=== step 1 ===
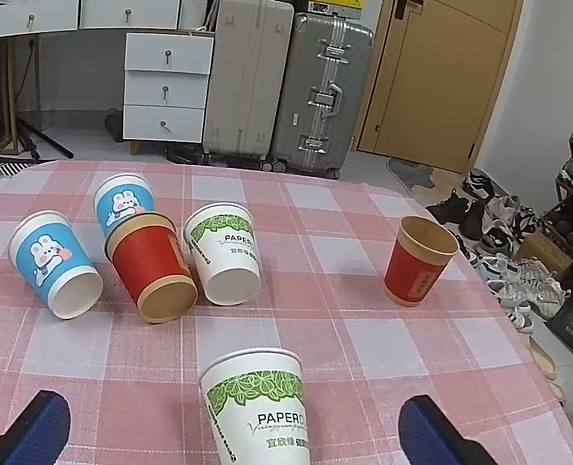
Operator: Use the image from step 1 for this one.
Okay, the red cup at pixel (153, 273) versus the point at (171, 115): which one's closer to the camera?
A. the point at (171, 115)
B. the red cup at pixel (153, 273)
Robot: B. the red cup at pixel (153, 273)
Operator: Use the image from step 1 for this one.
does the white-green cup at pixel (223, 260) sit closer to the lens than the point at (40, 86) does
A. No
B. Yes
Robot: B. Yes
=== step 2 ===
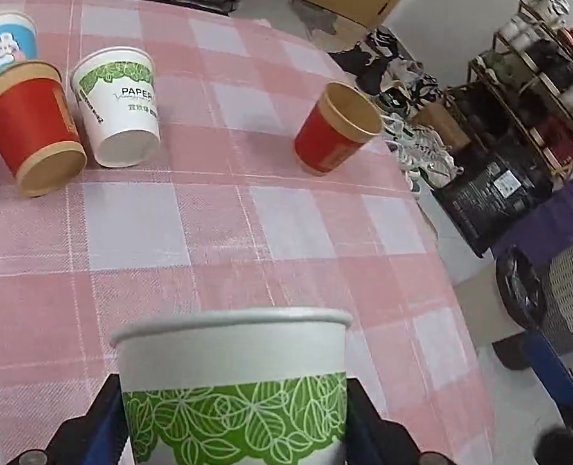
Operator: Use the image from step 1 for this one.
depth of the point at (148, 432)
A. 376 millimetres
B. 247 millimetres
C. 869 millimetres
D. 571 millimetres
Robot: B. 247 millimetres
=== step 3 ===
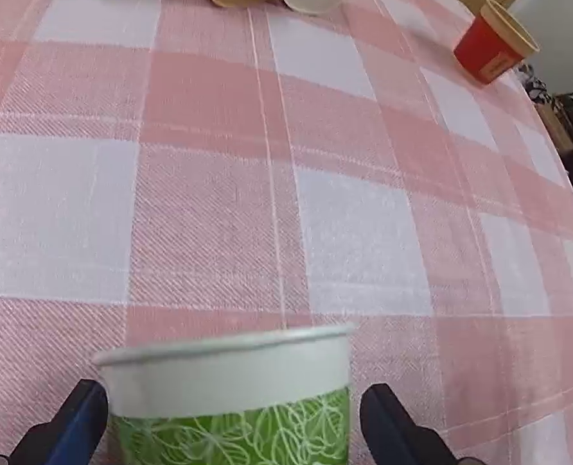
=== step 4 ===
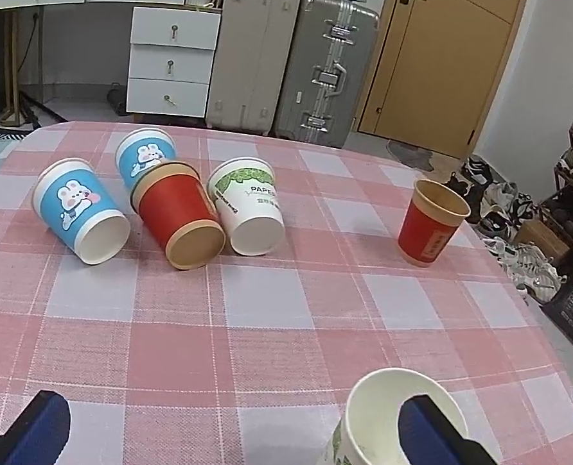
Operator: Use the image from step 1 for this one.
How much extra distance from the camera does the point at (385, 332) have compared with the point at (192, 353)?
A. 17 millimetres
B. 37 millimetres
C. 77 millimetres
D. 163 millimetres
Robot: C. 77 millimetres
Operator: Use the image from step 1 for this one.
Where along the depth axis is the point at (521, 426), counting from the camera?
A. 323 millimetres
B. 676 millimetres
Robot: A. 323 millimetres
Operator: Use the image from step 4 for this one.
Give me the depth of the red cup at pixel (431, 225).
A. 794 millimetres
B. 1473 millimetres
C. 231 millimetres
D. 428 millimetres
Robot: D. 428 millimetres
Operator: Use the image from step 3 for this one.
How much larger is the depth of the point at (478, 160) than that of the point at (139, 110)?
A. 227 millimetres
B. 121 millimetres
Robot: B. 121 millimetres
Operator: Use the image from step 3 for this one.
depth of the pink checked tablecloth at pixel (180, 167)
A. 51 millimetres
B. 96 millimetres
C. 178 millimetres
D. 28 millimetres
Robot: C. 178 millimetres
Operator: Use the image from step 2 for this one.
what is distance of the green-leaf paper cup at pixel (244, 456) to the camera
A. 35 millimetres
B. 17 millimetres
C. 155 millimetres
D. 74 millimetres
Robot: D. 74 millimetres
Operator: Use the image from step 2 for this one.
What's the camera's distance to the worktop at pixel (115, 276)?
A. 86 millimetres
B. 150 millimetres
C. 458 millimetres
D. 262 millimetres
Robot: D. 262 millimetres
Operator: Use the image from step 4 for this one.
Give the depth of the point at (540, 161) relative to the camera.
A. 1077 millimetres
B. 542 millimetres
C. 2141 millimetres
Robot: C. 2141 millimetres
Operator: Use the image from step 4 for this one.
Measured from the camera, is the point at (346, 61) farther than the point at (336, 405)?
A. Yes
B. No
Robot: A. Yes
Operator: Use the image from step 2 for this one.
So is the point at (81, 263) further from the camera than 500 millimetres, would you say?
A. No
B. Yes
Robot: A. No
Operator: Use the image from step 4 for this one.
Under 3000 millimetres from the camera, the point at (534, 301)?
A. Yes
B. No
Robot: A. Yes
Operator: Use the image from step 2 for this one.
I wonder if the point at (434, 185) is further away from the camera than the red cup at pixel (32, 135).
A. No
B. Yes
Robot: B. Yes
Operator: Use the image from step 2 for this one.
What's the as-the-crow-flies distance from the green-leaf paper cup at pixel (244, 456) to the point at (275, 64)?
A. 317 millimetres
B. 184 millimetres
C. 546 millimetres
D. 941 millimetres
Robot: C. 546 millimetres
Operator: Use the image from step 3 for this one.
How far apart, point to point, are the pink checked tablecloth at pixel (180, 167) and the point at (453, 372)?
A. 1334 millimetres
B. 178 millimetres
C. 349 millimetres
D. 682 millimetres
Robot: B. 178 millimetres
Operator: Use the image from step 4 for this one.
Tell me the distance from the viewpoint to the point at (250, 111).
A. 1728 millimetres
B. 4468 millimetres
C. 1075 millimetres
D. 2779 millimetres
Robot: A. 1728 millimetres
